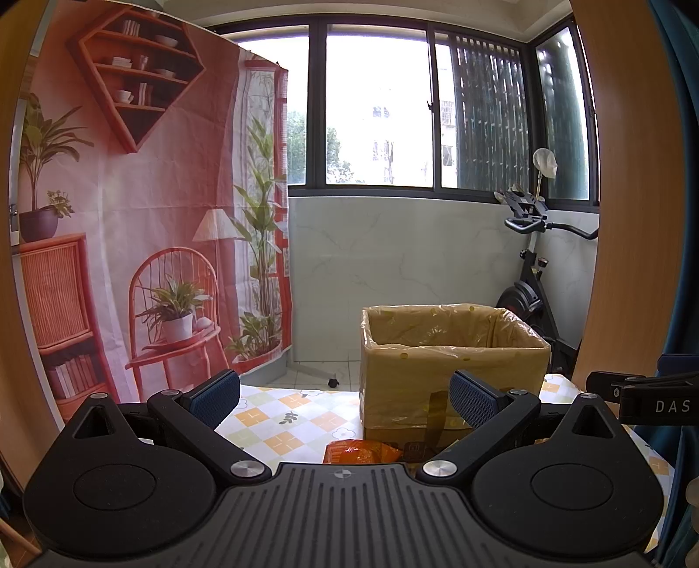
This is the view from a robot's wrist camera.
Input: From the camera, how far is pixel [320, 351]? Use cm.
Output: roughly 201 cm
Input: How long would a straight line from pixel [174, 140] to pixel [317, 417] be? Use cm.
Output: roughly 101 cm
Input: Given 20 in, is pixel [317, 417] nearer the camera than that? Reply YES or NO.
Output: NO
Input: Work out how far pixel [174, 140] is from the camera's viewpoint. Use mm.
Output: roughly 948 mm
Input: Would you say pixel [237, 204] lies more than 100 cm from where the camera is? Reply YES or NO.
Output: YES
